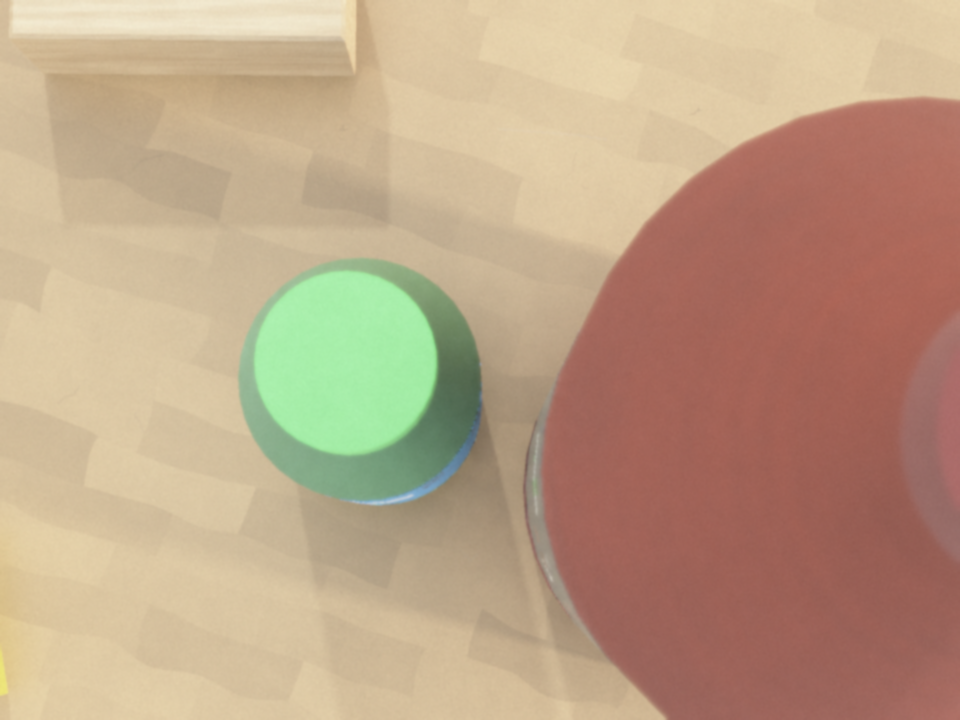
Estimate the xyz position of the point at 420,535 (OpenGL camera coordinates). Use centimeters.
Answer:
(-1.3, -4.0, -49.1)

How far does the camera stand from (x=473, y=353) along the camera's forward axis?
0.398 metres

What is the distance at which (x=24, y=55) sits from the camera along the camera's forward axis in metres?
0.500

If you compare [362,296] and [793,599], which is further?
[362,296]

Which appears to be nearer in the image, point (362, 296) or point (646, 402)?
point (646, 402)

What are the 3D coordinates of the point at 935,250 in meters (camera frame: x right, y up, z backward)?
(0.046, 0.011, -0.219)

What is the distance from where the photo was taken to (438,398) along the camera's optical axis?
1.250 feet

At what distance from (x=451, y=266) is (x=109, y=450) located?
3.47 inches

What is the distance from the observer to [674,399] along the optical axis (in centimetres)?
23.9

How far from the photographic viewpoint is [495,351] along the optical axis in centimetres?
49.5

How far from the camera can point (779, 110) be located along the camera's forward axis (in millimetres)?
499

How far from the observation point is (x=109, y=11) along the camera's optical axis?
1.516 ft

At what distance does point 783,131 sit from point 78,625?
276 mm

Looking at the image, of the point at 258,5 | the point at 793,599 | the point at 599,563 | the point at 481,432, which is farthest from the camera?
the point at 481,432

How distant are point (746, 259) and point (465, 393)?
157 millimetres

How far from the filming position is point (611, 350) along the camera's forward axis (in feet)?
0.833

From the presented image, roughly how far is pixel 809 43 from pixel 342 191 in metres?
0.113

